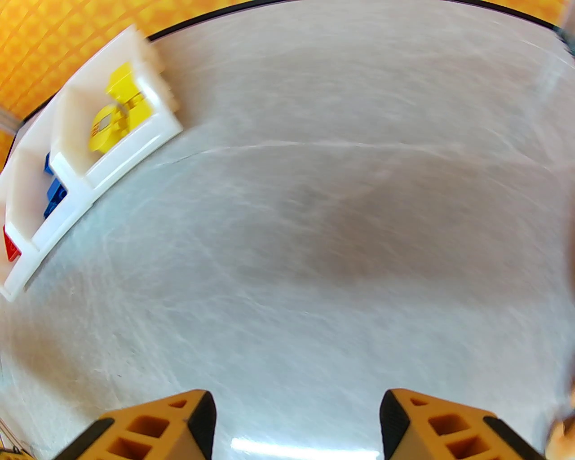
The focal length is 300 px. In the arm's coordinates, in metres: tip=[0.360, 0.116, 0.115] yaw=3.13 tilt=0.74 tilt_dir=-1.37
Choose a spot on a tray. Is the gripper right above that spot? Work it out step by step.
Tray: pixel (112, 165)
Spot straight below the gripper: (326, 356)
Gap right in the picture ~ -0.186 m
Gap up in the picture ~ 0.156 m
Picture right, in the arm's axes = (cos(yaw), sin(yaw)) = (cos(3.13), sin(3.13)) = (-1.000, 0.012)
Picture up, in the arm's axes = (-sin(yaw), cos(yaw)) = (-0.012, -1.000)
Move = gap right * picture right + gap up * picture up = -0.186 * (-1.000, 0.012) + 0.156 * (-0.012, -1.000) = (0.184, -0.158) m
Target = tip + move = (0.360, 0.116) + (0.184, -0.158) = (0.544, -0.042) m
Distance to move = sqrt(0.184**2 + (-0.158)**2) = 0.243 m
Lined up (within 0.02 m)? 0.243 >= 0.02, so no
